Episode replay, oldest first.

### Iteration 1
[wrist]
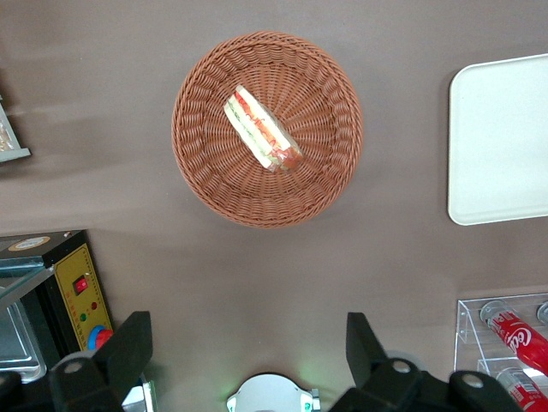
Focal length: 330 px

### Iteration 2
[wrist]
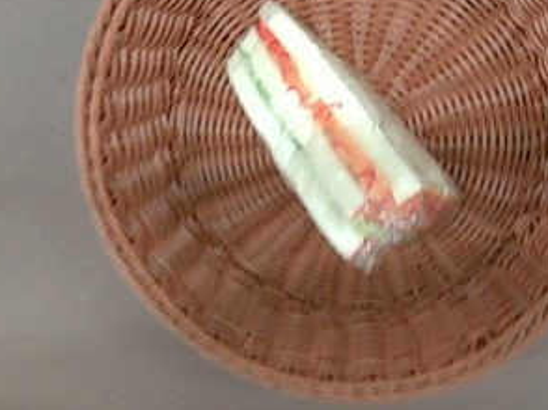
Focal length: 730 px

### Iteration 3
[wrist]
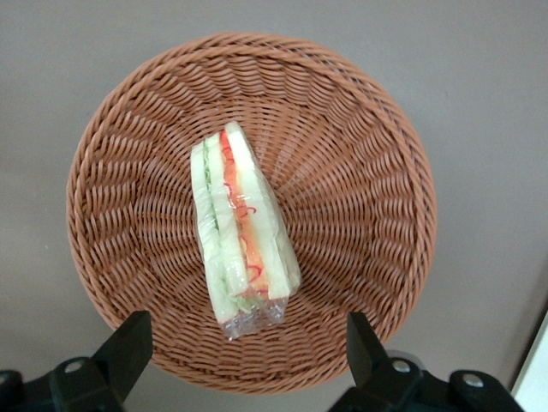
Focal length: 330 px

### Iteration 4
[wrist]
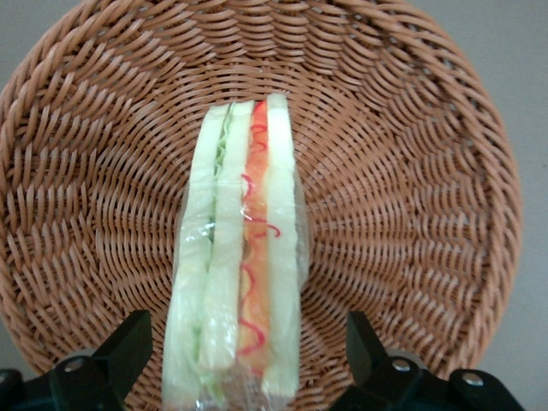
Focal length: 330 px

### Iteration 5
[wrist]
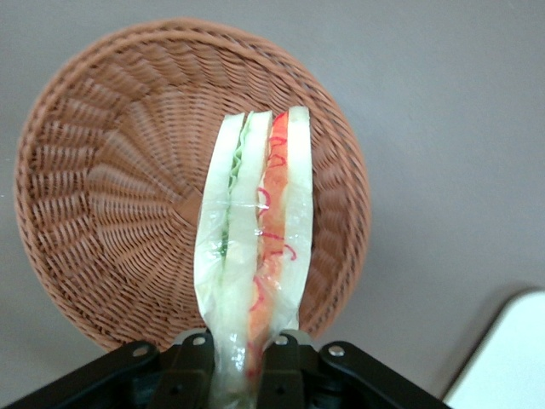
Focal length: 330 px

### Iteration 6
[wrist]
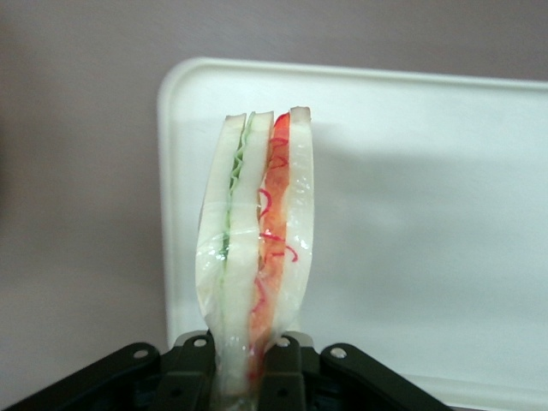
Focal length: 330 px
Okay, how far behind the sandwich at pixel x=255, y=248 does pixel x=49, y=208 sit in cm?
16.0
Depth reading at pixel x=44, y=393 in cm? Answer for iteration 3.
9.7
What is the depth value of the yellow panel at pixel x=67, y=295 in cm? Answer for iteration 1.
56.1
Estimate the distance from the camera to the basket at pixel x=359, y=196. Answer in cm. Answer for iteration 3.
29.5
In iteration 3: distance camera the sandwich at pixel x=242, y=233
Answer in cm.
21.2
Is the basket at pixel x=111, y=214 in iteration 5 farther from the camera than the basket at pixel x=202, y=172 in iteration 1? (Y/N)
N
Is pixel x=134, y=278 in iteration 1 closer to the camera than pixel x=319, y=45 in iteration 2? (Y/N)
N
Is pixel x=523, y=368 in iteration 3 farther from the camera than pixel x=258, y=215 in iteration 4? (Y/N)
Y
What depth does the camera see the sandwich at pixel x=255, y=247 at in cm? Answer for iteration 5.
14.3
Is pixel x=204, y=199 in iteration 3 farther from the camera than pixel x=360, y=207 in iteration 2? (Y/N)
N
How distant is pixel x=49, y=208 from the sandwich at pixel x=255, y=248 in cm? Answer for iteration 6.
24.4
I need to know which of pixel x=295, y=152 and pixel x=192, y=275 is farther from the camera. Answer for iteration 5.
pixel x=192, y=275
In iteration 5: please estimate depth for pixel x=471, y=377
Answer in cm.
32.3
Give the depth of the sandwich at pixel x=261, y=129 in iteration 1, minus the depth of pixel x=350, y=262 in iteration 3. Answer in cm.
15.4
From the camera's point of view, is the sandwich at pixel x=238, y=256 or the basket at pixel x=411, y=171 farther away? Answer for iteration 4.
basket
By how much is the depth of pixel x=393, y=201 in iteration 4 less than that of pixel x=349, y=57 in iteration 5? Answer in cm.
6.4
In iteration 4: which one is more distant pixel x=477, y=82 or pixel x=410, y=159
pixel x=410, y=159
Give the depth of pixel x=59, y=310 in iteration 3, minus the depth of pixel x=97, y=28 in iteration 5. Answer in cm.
4.7
